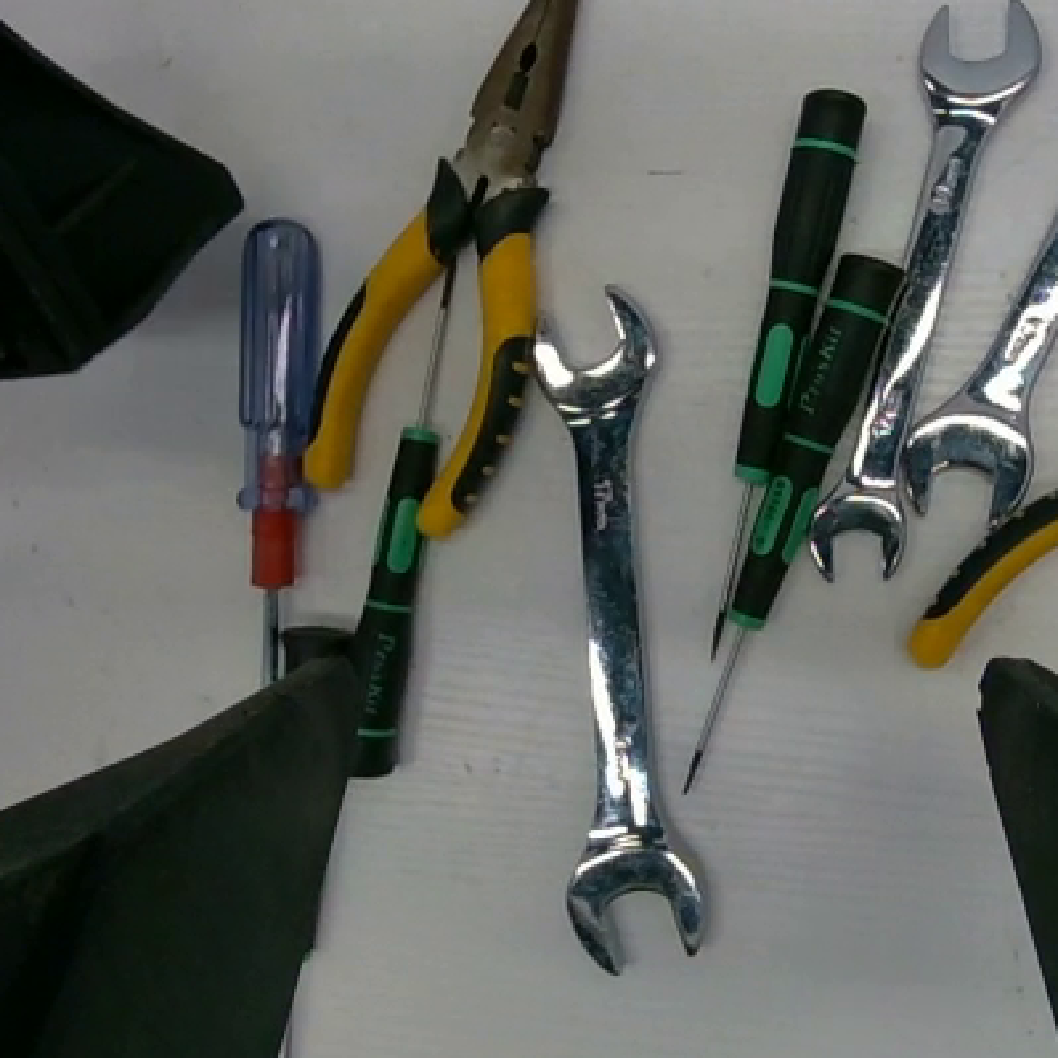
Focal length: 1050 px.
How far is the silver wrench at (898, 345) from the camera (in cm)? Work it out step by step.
Physical size ≈ 12.1 cm
Edge pixels: (847, 529), (978, 62)
Size in the image = √((978 − 847)² + (529 − 62)²) = 485 px
Distance from the camera = focal length × physical size / size in the image = 1050 × 12.1 / 485 = 26.2 cm
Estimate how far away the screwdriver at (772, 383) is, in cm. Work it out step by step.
Physical size ≈ 14.5 cm
Edge pixels: (712, 656), (837, 92)
Size in the image = √((837 − 712)² + (656 − 92)²) = 578 px
Distance from the camera = focal length × physical size / size in the image = 1050 × 14.5 / 578 = 26.3 cm
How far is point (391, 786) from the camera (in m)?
0.30
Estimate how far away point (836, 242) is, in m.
0.26
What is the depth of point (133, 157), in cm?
23.2
